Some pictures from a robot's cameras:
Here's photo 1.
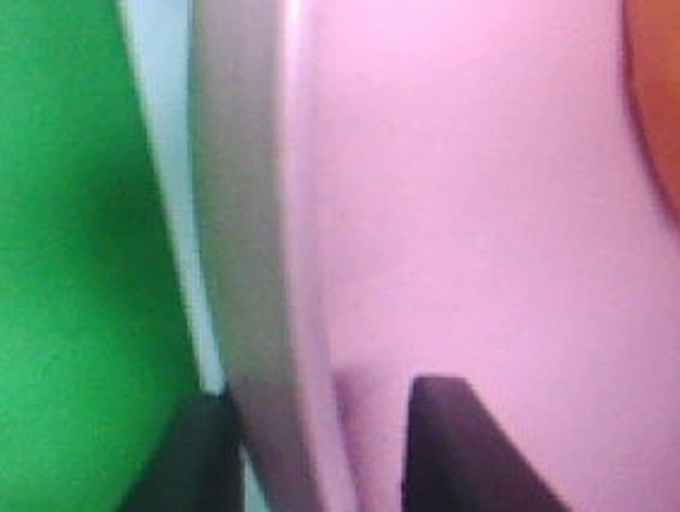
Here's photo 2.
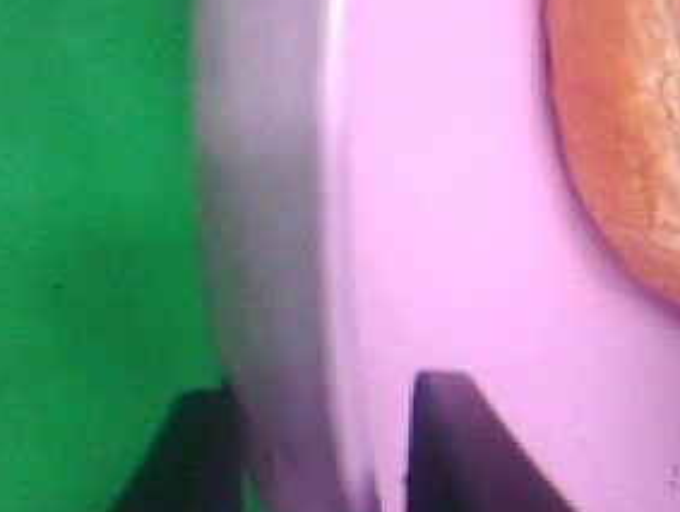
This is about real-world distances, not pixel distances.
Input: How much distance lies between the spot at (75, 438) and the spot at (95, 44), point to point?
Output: approximately 0.071 metres
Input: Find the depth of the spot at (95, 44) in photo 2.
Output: approximately 0.207 metres
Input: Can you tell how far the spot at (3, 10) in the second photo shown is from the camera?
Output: approximately 0.194 metres
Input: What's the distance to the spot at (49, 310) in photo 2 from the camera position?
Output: approximately 0.210 metres
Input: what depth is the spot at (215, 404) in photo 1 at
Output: approximately 0.114 metres
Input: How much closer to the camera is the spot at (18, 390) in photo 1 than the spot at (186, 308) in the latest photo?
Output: 0.053 metres
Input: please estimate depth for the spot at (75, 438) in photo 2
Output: approximately 0.220 metres
